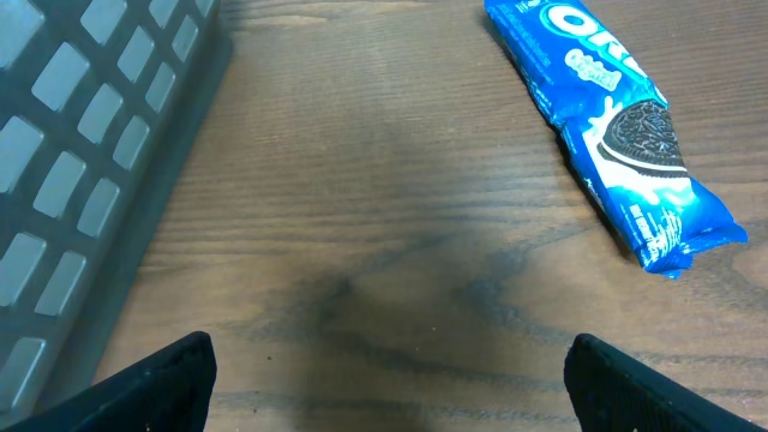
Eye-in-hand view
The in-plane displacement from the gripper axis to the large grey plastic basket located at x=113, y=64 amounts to 4.7 in to the left and 2.3 in up.
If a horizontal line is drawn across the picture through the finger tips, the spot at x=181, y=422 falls below it.
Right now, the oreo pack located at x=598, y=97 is 6.9 in from the gripper tips.
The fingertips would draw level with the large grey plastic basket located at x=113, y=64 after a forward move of 4.3 in.
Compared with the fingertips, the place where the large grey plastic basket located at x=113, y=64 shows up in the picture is higher.
